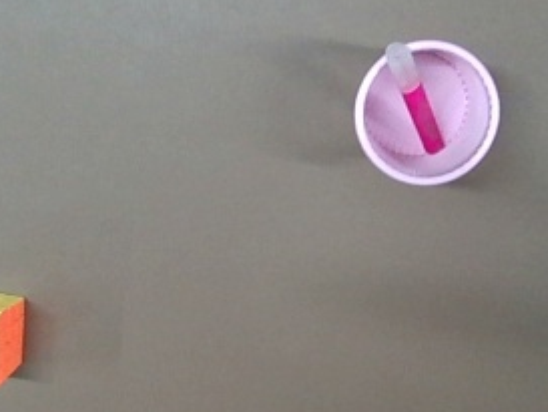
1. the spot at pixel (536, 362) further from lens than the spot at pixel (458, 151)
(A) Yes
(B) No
(A)
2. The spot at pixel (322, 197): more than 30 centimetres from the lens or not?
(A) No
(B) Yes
(B)
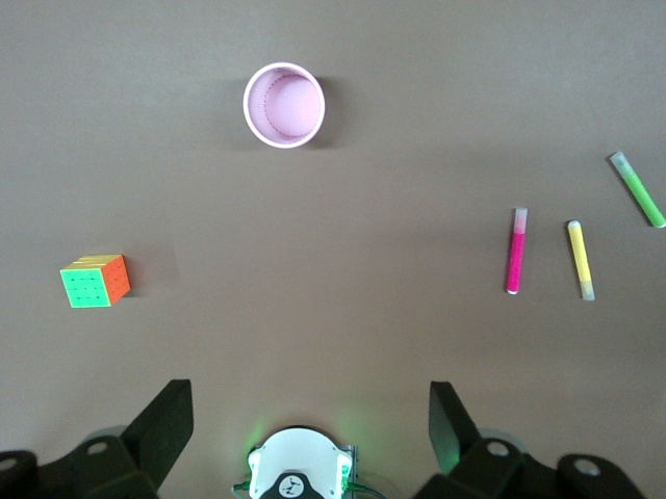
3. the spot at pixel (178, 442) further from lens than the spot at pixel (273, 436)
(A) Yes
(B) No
(B)
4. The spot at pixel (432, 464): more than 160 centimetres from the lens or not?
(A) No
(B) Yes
(A)
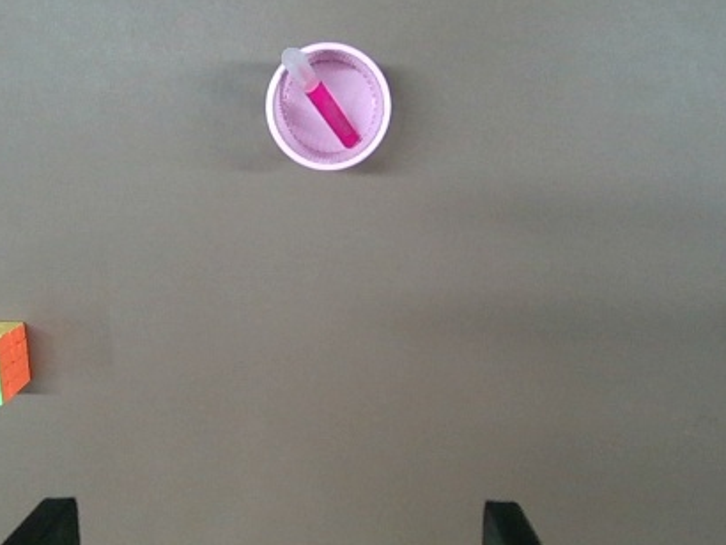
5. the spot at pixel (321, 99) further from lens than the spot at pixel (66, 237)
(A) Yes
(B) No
(B)
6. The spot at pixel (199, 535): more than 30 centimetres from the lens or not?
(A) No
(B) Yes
(B)
